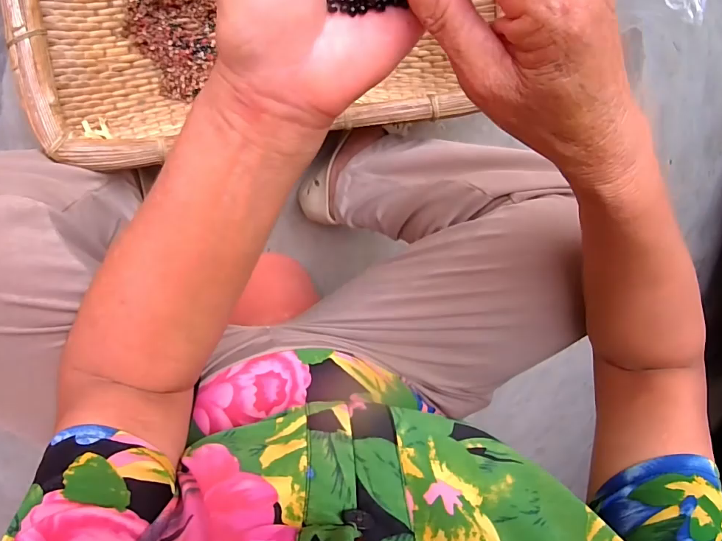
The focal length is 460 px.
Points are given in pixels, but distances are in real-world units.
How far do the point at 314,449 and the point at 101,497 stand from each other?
11.1 cm

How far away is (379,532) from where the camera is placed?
0.18 metres

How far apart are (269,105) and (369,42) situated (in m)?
0.04

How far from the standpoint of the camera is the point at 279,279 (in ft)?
1.90

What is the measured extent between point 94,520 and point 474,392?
1.041 feet

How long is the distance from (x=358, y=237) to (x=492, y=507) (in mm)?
487

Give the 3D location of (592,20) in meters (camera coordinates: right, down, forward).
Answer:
(0.072, -0.073, 0.109)

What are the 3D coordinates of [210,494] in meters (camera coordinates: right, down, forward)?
(-0.065, 0.103, 0.180)

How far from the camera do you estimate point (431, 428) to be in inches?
10.23

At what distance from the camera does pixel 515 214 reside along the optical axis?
32.0 centimetres

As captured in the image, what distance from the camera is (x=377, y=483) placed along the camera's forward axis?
0.21m

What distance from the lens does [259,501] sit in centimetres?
18.4

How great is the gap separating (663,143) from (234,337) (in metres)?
1.02

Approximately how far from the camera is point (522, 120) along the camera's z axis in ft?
0.48

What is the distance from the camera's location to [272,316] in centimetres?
52.3

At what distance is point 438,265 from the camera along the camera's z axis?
0.35 metres

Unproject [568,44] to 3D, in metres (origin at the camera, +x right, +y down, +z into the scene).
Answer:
(0.064, -0.065, 0.113)

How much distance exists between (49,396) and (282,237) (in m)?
0.44
